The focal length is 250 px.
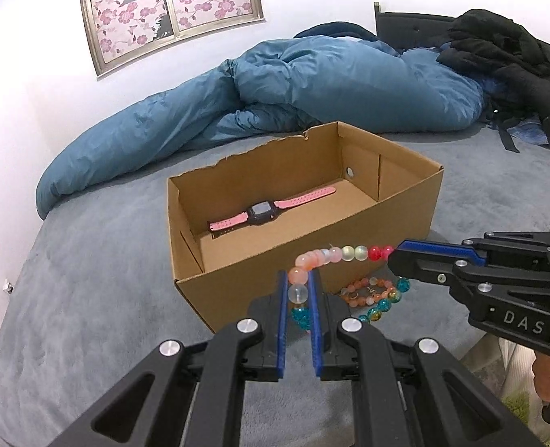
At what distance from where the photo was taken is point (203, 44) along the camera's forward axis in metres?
1.451

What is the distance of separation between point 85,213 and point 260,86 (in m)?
0.596

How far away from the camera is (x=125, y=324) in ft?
0.893

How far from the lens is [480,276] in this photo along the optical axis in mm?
86

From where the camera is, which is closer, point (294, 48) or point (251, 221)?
point (251, 221)

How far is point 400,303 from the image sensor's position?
0.777 feet

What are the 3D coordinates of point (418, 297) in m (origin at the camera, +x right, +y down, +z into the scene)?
(0.157, 0.084, 0.235)

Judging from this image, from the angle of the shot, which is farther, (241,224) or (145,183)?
(145,183)

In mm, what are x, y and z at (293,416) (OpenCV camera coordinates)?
(13, 170, 172)

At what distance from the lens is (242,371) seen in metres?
0.068

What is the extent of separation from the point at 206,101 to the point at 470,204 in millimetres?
697

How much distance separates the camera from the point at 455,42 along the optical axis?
52.2 centimetres

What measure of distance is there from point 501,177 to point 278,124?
60.3cm

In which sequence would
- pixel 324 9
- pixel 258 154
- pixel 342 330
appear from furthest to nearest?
1. pixel 324 9
2. pixel 258 154
3. pixel 342 330

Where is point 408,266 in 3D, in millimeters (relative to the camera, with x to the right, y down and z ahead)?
(80, 26, 134)

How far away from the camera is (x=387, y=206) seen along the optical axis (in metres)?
0.216

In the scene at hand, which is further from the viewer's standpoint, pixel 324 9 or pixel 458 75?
pixel 324 9

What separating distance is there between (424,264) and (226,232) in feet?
1.030

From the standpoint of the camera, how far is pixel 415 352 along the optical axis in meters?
0.061

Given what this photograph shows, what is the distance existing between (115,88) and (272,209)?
6.090 ft

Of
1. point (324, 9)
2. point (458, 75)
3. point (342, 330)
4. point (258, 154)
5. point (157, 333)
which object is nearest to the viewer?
point (342, 330)

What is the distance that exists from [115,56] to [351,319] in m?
2.249

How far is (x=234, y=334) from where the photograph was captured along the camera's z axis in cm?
7.7
